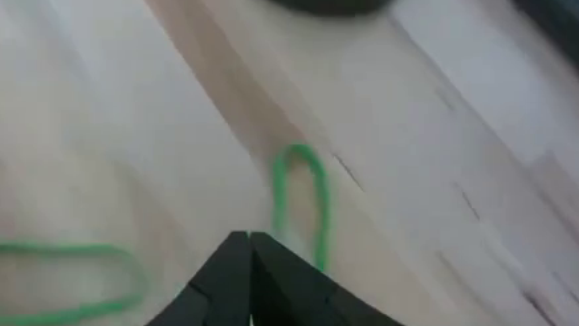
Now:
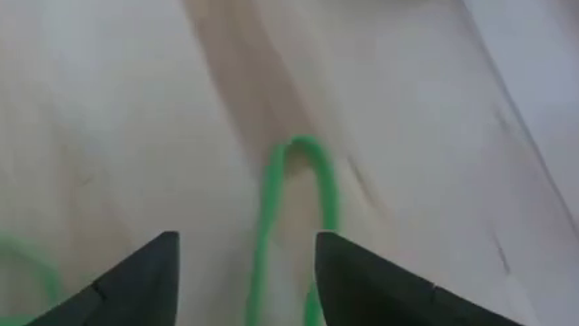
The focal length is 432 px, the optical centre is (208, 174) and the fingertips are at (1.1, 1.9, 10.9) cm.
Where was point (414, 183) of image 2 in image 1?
[390, 166]
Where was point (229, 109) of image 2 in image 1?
[235, 131]
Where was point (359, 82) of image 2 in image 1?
[330, 97]
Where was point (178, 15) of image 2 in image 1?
[181, 66]
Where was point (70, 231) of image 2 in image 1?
[143, 234]
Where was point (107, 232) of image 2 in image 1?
[169, 231]
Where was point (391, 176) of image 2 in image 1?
[371, 164]
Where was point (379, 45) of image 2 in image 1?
[339, 70]
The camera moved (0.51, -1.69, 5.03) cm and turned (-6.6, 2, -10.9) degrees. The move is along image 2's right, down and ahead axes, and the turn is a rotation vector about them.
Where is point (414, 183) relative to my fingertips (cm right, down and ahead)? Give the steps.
In image 1: (390, 166)
Lens distortion: small
Without the rotation = (390, 166) rotated by (6.6, -2, 10.9) degrees = (376, 150)
Parallax in x = 376 - 414 = -38 px
Pixels from centre = 376 - 208 = 168 px
Depth = (focal length × move right - pixels from centre × move ahead) / parallax = (432 × 0.51 - 168 × 5.03) / (-38) = (220.32 - 845.04) / (-38) = -624.72 / (-38) = 16.4 cm
Right of the camera = (x - centre x) × depth / focal length = (414 - 208) × 16.4 / 432 = 7.8 cm
Down from the camera = (y - centre y) × depth / focal length = (183 - 174) × 16.4 / 432 = 0.3 cm
From the fingertips = (right, down, depth) - fingertips = (7.8, 0.3, 16.4) - (1.1, 1.9, 10.9) = (6.7, -1.6, 5.5) cm
Between the fingers? no
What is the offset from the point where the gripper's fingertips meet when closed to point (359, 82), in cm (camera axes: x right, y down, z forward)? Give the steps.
In image 1: (330, 97)
Lens distortion: small
Without the rotation = (330, 97) rotated by (6.6, -2, 10.9) degrees = (334, 69)
Parallax in x = 334 - 359 = -25 px
Pixels from centre = 334 - 208 = 126 px
Depth = (focal length × move right - pixels from centre × move ahead) / parallax = (432 × 0.51 - 126 × 5.03) / (-25) = (220.32 - 633.78) / (-25) = -413.46 / (-25) = 16.5 cm
Right of the camera = (x - centre x) × depth / focal length = (359 - 208) × 16.5 / 432 = 5.8 cm
Down from the camera = (y - centre y) × depth / focal length = (82 - 174) × 16.5 / 432 = -3.5 cm
From the fingertips = (right, down, depth) - fingertips = (5.8, -3.5, 16.5) - (1.1, 1.9, 10.9) = (4.7, -5.4, 5.6) cm
Between the fingers? no
